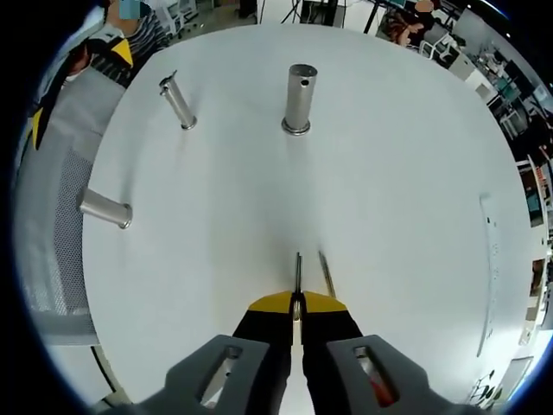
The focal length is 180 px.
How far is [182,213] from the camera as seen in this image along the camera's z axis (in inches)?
5.23

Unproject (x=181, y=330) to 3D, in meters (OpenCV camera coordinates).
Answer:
(-0.089, 0.099, 0.109)

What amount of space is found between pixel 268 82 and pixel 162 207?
0.176 m

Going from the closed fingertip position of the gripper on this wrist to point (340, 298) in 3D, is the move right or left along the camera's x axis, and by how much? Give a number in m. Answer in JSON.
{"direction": "right", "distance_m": 0.035}

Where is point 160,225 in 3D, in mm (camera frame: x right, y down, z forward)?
(-110, 12, 129)

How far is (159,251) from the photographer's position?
0.124 metres

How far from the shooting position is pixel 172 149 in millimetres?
147

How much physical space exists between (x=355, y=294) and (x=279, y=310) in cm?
7.1

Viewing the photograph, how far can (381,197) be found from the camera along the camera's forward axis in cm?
14.7

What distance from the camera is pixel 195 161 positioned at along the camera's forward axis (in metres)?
0.145

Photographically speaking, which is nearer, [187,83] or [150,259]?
[150,259]

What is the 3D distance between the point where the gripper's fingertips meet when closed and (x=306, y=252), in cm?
3.3

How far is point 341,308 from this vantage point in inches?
3.30

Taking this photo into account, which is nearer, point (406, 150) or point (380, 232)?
point (380, 232)

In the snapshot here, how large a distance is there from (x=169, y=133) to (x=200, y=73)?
112mm

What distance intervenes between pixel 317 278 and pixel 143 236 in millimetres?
154

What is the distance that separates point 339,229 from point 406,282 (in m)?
0.082

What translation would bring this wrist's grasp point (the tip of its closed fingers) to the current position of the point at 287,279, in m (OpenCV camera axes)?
(-0.005, -0.013, 0.001)

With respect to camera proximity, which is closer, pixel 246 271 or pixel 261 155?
pixel 246 271

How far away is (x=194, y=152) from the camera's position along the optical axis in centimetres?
14.7

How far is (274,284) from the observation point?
125 millimetres

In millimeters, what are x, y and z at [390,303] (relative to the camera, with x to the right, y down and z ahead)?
(87, 79, 124)

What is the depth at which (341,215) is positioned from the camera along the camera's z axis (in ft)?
0.460

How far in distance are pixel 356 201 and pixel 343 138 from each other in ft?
0.204

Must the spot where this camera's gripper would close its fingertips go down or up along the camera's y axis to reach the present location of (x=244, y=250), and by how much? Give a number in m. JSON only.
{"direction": "up", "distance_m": 0.034}
